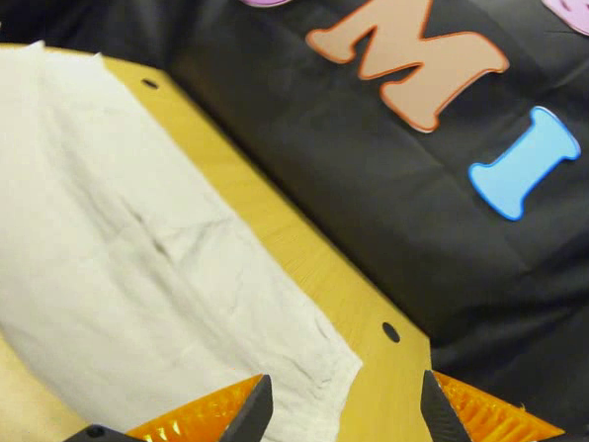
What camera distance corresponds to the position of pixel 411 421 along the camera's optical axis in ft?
1.20

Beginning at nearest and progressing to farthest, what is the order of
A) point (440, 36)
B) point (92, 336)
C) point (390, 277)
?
point (92, 336), point (440, 36), point (390, 277)

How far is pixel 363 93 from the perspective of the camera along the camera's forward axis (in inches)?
22.64

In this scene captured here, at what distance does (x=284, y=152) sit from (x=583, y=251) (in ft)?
2.52

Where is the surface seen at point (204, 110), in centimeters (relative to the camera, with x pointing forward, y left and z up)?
(73.4, 23.6, 31.5)

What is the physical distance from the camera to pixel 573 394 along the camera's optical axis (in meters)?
0.41

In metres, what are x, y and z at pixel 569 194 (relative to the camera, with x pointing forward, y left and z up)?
(0.509, -0.607, 0.084)

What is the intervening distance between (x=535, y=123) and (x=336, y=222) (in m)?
0.51

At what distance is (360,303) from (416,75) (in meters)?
0.53

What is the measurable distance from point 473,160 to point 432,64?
0.24 metres

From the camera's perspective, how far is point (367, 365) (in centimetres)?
42.3

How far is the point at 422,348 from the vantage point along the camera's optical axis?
0.62m

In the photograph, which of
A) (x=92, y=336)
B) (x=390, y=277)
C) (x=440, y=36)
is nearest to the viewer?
(x=92, y=336)

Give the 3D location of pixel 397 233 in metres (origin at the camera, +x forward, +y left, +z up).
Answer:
(0.638, -0.216, -0.029)

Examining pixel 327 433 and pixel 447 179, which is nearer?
pixel 327 433

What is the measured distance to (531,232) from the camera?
21.91 inches

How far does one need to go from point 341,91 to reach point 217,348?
55.8cm

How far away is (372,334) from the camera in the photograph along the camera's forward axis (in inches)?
20.22

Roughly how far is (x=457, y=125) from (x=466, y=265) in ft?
1.14

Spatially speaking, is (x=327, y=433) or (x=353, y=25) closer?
(x=327, y=433)

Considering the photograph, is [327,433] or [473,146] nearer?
[327,433]

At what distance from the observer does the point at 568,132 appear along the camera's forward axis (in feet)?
1.55

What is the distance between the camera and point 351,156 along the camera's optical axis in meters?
0.62
